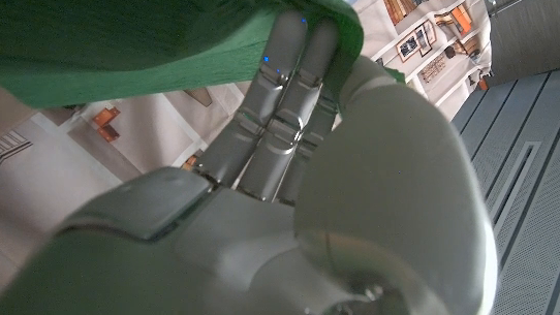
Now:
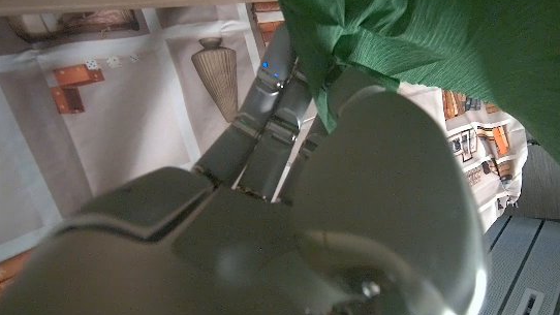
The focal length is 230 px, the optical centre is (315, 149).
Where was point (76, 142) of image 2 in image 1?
[125, 154]
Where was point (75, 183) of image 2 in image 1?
[136, 176]
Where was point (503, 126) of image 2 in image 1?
[463, 4]
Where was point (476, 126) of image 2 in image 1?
[433, 15]
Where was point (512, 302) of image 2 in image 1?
[512, 157]
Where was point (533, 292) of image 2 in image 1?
[531, 143]
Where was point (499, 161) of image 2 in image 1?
[464, 40]
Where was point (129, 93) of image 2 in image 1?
[138, 114]
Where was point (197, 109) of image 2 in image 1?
[183, 106]
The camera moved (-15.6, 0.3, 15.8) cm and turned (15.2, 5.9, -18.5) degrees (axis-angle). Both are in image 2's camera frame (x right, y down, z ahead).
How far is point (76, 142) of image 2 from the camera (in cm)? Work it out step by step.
In image 1: (125, 154)
Lens distortion: small
Corrected for the turn = (125, 154) rotated by (-15.2, -5.9, 18.5) degrees = (80, 147)
Shift in y = 147 - 142 = 5 px, too small to triangulate
Depth by eye ≈ 31.2 cm
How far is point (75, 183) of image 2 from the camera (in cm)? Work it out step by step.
In image 1: (136, 176)
Lens distortion: small
Corrected for the turn = (136, 176) rotated by (-15.2, -5.9, 18.5) degrees = (78, 173)
Shift in y = 173 - 183 = -10 px
Pixels from centre = 173 - 149 = 24 px
Depth = (focal length * move down - pixels from centre * move ahead) / shift = (230 * 0.3 - 24 * 15.8) / (-10) = (69 - 379.2) / (-10) = -310.2 / (-10) = 31.0 cm
